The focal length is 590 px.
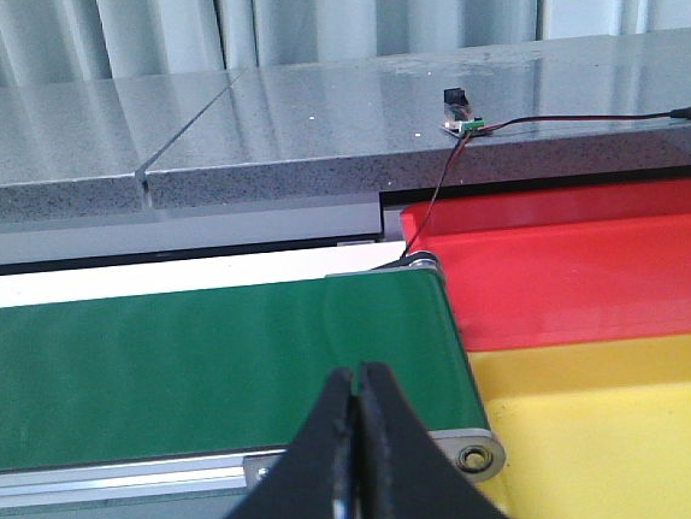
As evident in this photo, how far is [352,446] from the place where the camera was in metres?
0.087

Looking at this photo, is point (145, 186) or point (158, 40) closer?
point (145, 186)

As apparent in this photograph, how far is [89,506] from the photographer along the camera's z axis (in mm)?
278

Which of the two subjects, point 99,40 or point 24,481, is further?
point 99,40

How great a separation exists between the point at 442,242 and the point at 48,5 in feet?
3.230

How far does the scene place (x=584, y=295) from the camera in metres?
0.477

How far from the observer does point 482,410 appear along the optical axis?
275mm

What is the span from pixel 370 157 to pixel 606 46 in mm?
650

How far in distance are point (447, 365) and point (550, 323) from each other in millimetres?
177

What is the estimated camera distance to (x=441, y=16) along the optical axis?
1153 mm

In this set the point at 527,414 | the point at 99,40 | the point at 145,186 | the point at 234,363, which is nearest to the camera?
the point at 234,363

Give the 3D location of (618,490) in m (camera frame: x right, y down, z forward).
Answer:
(0.140, 0.119, 0.307)

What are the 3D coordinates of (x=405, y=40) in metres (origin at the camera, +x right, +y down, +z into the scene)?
(0.121, -0.444, 1.198)

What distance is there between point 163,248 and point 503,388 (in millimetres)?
384

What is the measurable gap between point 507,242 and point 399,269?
213mm

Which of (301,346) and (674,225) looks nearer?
(301,346)

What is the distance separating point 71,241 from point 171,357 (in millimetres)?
332

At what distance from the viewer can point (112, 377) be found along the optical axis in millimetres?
324

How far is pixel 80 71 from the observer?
3.883 ft

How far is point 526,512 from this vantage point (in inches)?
11.87

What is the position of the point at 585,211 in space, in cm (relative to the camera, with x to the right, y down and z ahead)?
(23.8, -4.8, 58.5)

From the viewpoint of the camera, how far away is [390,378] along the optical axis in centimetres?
10.4

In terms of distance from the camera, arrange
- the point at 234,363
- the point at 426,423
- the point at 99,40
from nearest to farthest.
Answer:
the point at 426,423, the point at 234,363, the point at 99,40
